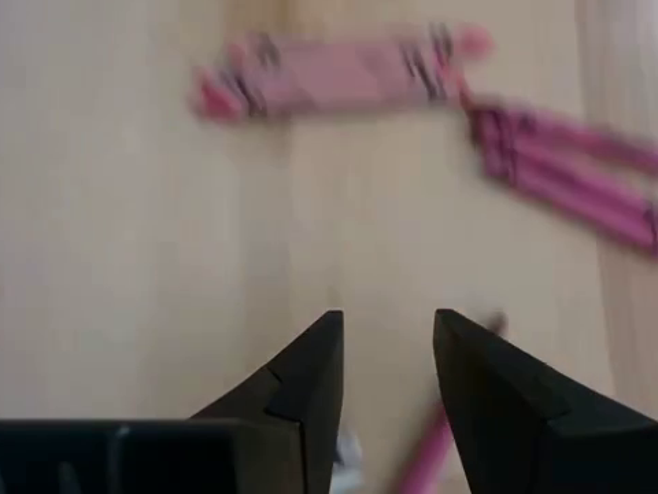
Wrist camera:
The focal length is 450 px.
Which is further off, the spot at column 479, row 463 or the spot at column 528, row 128? Reply in plain English. -> The spot at column 528, row 128, it's more distant.
Does the spot at column 654, row 166 fall at a range of less than 80 mm from the camera? Return a boolean. -> false
In this picture, how far from the camera is the spot at column 207, row 199, in mm? Roughly is fine. Reply in plain English. -> I'd estimate 146 mm.
The spot at column 613, row 331 vs the spot at column 17, row 358: is the first one farther from the camera? Return a boolean. -> true
distance camera the spot at column 215, row 321
In mm, please. Roughly is fine. Reply in plain English. -> I'd estimate 141 mm.
